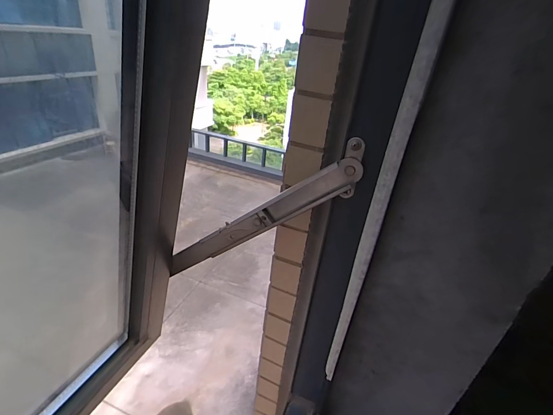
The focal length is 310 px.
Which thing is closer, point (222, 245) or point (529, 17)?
point (529, 17)

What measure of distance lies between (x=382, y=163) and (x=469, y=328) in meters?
0.210

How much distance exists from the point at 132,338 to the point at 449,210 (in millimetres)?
417

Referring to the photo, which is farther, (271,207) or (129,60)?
(271,207)

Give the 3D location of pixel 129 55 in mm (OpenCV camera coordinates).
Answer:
(-113, -117, 242)

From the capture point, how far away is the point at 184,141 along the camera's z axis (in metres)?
0.318

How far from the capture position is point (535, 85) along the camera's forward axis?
0.233 meters

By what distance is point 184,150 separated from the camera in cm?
32.3

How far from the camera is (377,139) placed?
0.263m

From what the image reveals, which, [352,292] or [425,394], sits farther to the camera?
[425,394]

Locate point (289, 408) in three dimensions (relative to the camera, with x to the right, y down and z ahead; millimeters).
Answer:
(20, 288, 451)

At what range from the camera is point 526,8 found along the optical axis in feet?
0.723

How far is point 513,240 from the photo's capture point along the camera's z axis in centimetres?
27.5

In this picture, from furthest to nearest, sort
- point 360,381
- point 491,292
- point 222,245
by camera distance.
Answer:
point 360,381 > point 222,245 > point 491,292

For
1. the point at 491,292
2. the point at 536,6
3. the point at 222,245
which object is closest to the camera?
the point at 536,6

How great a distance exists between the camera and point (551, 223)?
0.839 ft

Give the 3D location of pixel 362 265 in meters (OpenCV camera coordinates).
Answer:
(0.084, 0.056, 0.304)

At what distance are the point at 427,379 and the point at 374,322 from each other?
0.100 metres

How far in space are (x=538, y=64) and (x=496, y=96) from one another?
3.3 centimetres

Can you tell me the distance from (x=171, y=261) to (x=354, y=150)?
0.902 ft

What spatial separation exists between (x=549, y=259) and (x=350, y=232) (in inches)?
6.77

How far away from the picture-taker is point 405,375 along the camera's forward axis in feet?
1.288

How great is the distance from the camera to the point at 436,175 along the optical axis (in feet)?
0.931
